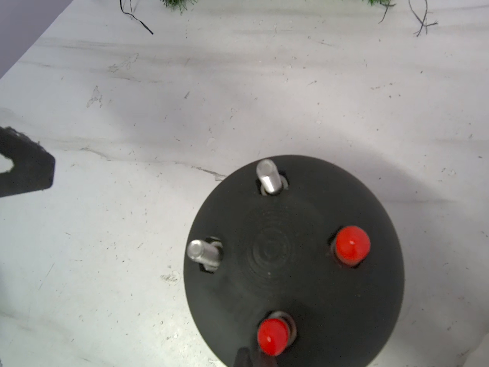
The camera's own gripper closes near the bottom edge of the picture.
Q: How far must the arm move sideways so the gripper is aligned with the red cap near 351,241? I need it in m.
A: 0.032 m to the right
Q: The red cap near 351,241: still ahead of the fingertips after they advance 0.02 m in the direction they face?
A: no
